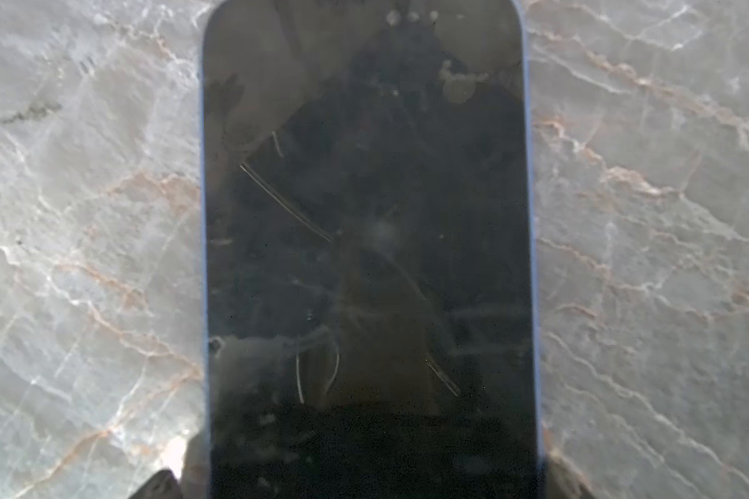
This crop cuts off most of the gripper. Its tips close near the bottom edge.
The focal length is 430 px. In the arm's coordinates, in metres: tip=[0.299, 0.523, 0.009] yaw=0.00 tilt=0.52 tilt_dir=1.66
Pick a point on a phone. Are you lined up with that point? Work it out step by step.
Phone: at (370, 282)
Spot straight below the gripper: (350, 495)
Error right in the image: about 0.005 m
Error up in the image: about 0.044 m
Image right, in the arm's axes = (cos(yaw), sin(yaw)) = (cos(0.00), sin(0.00)) = (1.000, 0.000)
Image up, in the arm's axes = (-sin(yaw), cos(yaw)) = (0.000, 1.000)
Move = error right * image right + error up * image up = 0.005 * (1.000, 0.000) + 0.044 * (0.000, 1.000) = (0.005, 0.044) m
New position = tip + move = (0.299, 0.523) + (0.005, 0.044) = (0.304, 0.567) m
Distance to move = sqrt(0.005^2 + 0.044^2) = 0.044 m
Lined up (within 0.02 m)? 0.044 >= 0.02, so no
